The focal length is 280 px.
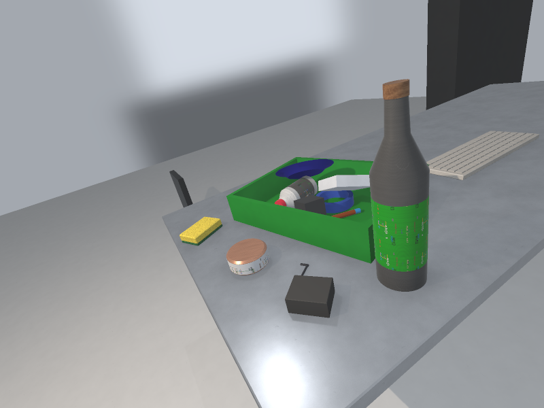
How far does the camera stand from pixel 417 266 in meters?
0.414

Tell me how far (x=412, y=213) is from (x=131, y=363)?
132.6 centimetres

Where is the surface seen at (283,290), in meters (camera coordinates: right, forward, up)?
(0.020, 0.496, -0.151)

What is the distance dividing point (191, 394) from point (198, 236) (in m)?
0.707

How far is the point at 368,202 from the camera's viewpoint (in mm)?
702

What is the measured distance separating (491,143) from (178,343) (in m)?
1.390

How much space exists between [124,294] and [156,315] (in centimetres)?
35.6

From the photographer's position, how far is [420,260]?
0.412 metres

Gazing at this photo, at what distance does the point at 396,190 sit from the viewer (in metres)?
0.364

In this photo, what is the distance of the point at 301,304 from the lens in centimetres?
42.7

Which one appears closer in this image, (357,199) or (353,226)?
(353,226)

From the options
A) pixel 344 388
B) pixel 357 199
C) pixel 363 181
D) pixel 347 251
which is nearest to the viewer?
pixel 344 388

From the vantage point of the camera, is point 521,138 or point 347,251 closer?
point 347,251

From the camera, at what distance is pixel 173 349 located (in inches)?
48.24

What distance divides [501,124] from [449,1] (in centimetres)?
99.7

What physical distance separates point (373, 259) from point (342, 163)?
1.184ft

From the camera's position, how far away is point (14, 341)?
149.9cm

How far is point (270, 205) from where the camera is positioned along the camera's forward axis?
63.7cm

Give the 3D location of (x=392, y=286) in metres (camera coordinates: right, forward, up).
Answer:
(0.189, 0.440, -0.129)

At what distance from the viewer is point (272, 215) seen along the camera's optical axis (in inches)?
25.49

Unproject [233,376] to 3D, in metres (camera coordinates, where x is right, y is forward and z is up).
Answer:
(-0.144, 1.053, -0.645)

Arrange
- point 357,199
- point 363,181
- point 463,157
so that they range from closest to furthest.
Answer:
point 363,181 < point 357,199 < point 463,157
